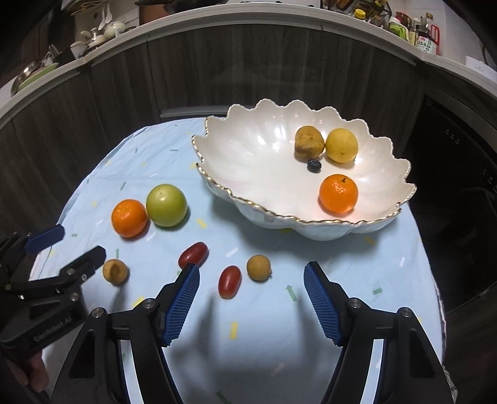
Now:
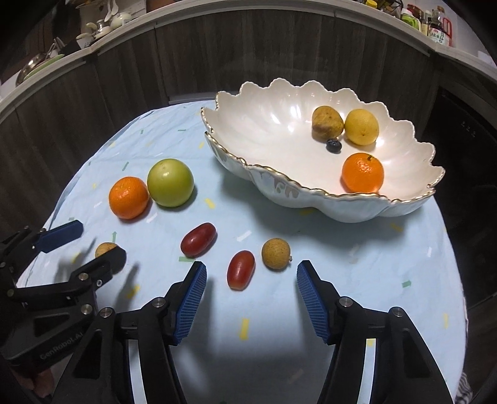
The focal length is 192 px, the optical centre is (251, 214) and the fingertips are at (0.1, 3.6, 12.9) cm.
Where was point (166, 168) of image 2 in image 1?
[162, 193]
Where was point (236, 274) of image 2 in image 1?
[225, 285]
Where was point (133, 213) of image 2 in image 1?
[134, 232]
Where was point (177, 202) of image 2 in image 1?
[173, 223]
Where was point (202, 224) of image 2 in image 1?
[196, 243]
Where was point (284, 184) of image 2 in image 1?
[262, 213]
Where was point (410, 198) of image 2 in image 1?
[376, 218]
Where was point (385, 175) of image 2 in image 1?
[360, 194]
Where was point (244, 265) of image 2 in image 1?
[232, 277]
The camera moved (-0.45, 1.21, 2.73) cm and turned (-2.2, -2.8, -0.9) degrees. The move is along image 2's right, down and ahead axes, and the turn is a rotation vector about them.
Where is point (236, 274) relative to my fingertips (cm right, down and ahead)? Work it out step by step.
Same point in image 1: (225, 285)
Lens distortion: small
Corrected for the turn = (225, 285) rotated by (2.2, 2.8, 0.9) degrees = (234, 276)
Parallax in x = 234 - 236 = -2 px, too small to triangulate
Estimated depth ≈ 12.8 cm
Right of the camera ≈ -1.0 cm
Down from the camera ≈ 4.2 cm
From the fingertips = (right, down, depth) - fingertips = (-1.0, 4.2, 12.8) - (0.1, 3.6, 12.9) = (-1.1, 0.6, -0.1) cm
Between the fingers? yes
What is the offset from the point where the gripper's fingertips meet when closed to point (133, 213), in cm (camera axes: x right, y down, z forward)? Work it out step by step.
Same point in image 1: (134, 232)
Lens distortion: too large to triangulate
Estimated depth ≈ 16.3 cm
Right of the camera ≈ -11.6 cm
Down from the camera ≈ -0.1 cm
From the fingertips = (right, down, depth) - fingertips = (-11.6, -0.1, 16.3) - (0.1, 3.6, 12.9) = (-11.7, -3.7, 3.4) cm
Between the fingers? no
